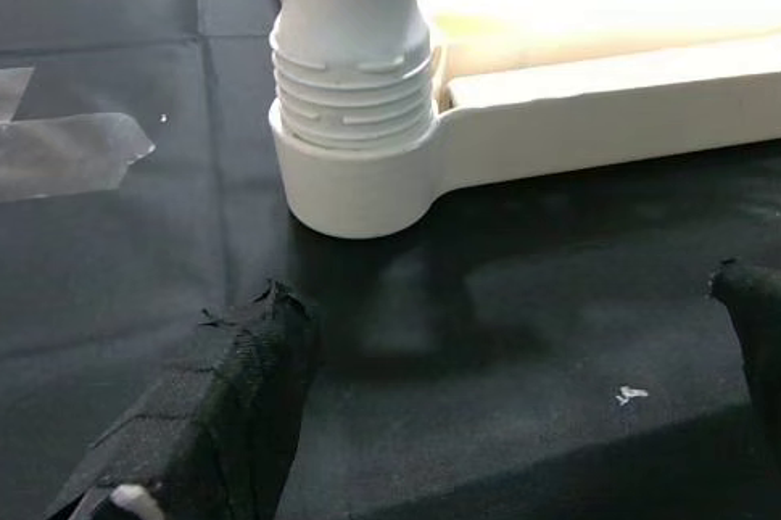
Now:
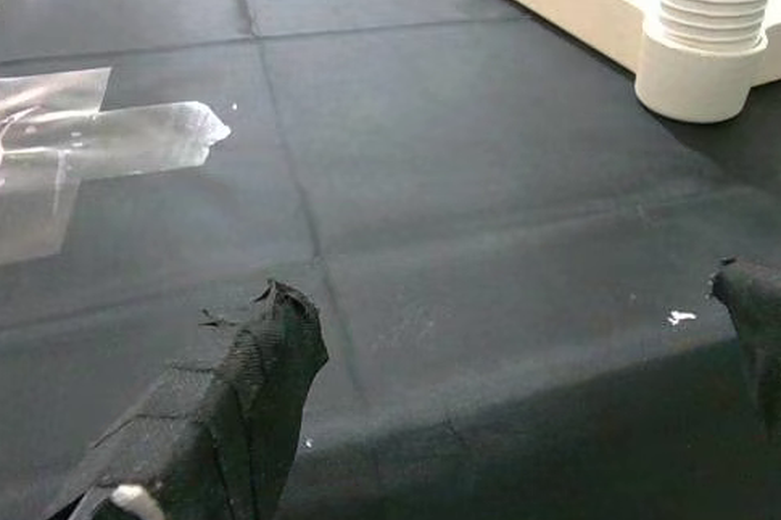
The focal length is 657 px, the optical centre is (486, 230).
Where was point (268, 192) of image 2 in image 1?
[186, 224]
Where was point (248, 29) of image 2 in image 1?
[193, 27]
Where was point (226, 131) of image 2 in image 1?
[149, 148]
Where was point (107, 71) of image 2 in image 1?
[28, 72]
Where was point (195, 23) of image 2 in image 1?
[136, 19]
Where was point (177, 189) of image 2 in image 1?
[86, 217]
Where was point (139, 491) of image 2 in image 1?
on the gripper
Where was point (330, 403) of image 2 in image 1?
hidden
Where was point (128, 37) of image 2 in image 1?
[58, 33]
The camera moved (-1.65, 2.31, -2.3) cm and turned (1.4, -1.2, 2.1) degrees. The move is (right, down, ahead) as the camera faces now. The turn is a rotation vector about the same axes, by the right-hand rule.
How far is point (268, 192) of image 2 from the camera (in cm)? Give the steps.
In image 1: (186, 224)
Lens distortion: small
Corrected for the turn = (186, 224) rotated by (-1.4, 1.2, -2.1) degrees = (203, 251)
Shift in x = 203 - 268 = -65 px
Pixels from centre = 203 - 486 = -283 px
Depth = (focal length * move right - pixels from centre * move ahead) / shift = (657 * (-1.65) - (-283) * (-2.3)) / (-65) = (-1084.05 - 650.9) / (-65) = -1734.95 / (-65) = 26.7 cm
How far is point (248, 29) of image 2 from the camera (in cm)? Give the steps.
In image 1: (193, 27)
Lens distortion: small
Corrected for the turn = (193, 27) rotated by (-1.4, 1.2, -2.1) degrees = (205, 57)
Shift in x = 205 - 248 = -43 px
Pixels from centre = 205 - 486 = -281 px
Depth = (focal length * move right - pixels from centre * move ahead) / shift = (657 * (-1.65) - (-281) * (-2.3)) / (-43) = (-1084.05 - 646.3) / (-43) = -1730.35 / (-43) = 40.2 cm
